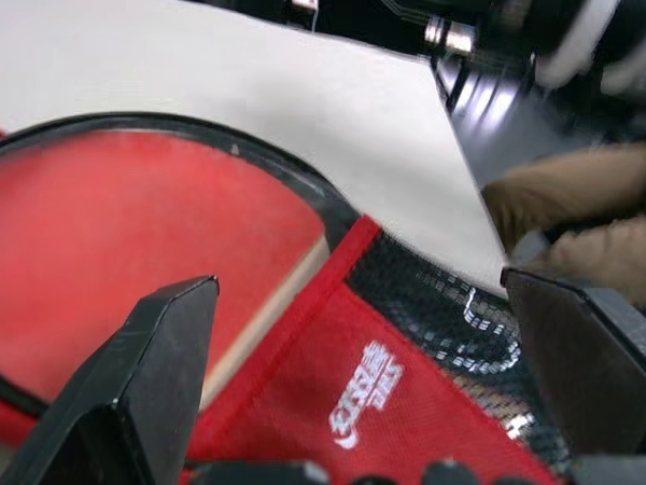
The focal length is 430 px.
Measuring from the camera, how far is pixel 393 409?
149 mm

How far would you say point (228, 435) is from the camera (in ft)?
0.427

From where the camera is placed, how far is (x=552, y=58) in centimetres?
18.2

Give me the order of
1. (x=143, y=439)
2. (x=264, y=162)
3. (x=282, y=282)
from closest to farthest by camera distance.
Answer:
(x=143, y=439)
(x=282, y=282)
(x=264, y=162)

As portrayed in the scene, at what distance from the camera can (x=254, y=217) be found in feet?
0.658

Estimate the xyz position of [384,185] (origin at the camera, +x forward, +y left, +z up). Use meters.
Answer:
(0.295, -0.044, 0.040)

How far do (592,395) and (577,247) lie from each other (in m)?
0.665

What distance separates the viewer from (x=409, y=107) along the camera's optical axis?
1.346 ft

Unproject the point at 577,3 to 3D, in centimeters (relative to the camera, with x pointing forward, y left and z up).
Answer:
(16.4, -10.2, 9.6)

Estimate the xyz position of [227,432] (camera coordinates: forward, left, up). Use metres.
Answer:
(0.130, 0.030, -0.060)

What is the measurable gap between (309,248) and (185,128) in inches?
3.90

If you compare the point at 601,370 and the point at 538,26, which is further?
the point at 538,26

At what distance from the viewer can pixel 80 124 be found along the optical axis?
7.91 inches

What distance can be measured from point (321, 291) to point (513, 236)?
764 mm

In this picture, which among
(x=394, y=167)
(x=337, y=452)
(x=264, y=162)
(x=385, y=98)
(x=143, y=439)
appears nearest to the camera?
(x=143, y=439)

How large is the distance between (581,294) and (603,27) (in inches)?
5.80

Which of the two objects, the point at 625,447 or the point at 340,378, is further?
the point at 340,378

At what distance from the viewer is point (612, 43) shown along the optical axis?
0.176 metres

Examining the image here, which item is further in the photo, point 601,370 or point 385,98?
point 385,98

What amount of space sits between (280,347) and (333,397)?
2.6cm

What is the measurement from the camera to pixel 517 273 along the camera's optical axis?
4.02 inches

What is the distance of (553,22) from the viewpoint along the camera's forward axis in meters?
0.170

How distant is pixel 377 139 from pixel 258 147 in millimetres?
143
